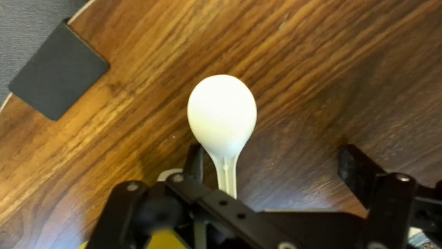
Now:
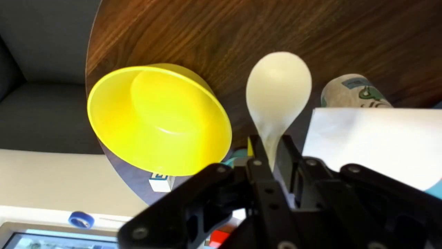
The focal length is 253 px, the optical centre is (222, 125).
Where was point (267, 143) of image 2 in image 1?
moved
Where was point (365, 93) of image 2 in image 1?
out of view
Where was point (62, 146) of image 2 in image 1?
out of view
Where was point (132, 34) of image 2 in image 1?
[45, 194]
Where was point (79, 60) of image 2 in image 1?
hidden
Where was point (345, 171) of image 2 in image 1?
on the gripper
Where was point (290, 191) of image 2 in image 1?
on the gripper
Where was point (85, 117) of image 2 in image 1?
hidden
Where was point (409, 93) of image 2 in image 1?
out of view
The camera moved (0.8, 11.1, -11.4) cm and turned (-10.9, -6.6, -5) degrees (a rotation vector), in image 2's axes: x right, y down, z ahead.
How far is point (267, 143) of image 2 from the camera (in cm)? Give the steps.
Match in image 1: it moved, so can't triangulate
Depth by eye ≈ 16.6 cm
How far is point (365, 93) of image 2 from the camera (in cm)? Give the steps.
Match in image 1: out of view, so can't triangulate
Depth by eye ≈ 26.5 cm
